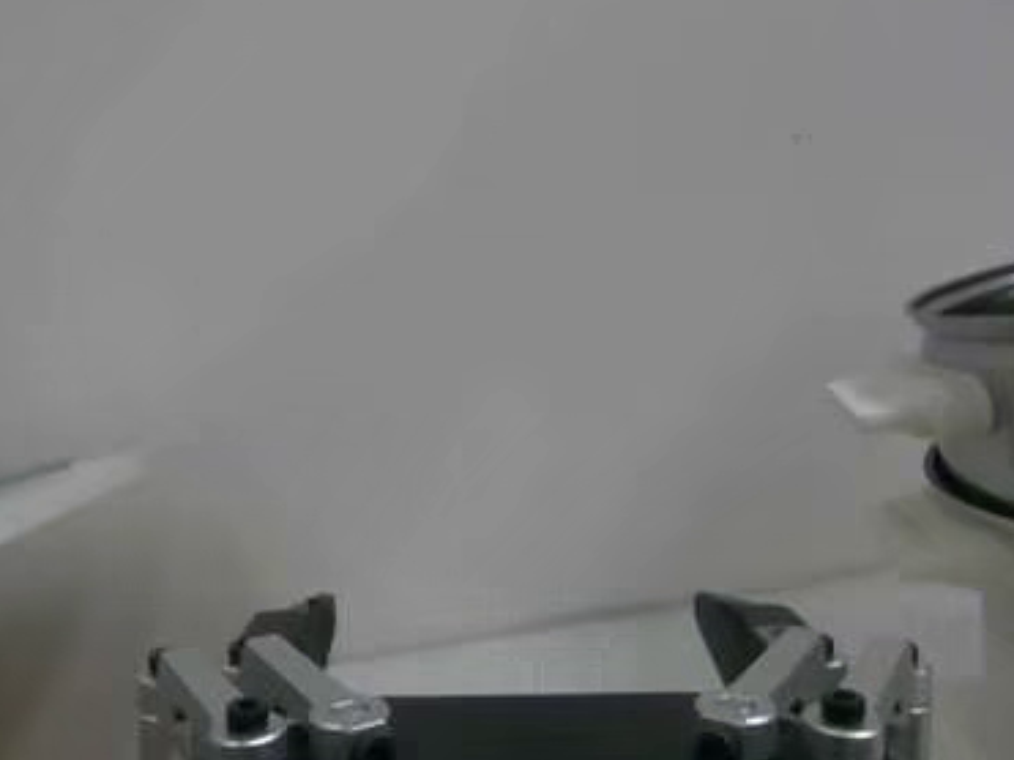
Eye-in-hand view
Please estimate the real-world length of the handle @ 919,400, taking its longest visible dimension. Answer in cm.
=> 5.5 centimeters
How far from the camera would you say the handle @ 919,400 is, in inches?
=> 13.2 inches
